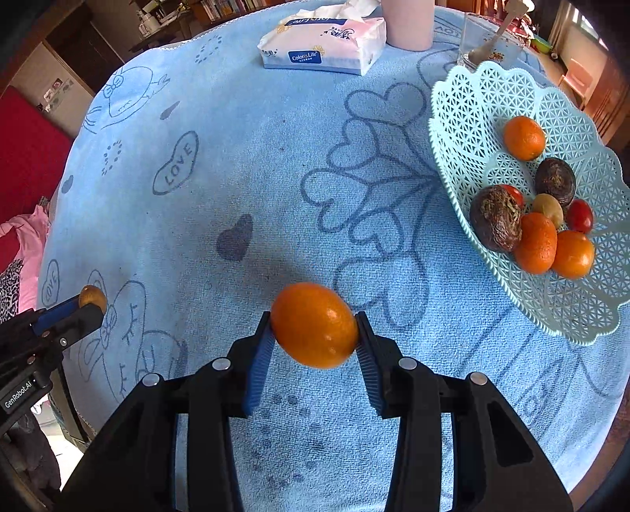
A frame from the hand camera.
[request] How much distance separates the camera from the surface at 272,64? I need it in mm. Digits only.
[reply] 213
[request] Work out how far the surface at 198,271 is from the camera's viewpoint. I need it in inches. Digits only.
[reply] 7.0
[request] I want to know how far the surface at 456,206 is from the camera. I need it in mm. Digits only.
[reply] 95
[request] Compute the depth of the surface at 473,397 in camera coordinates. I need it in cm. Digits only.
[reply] 5.6
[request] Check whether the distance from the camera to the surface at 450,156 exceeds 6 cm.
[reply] yes
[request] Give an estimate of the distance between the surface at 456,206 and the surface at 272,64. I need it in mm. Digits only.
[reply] 261
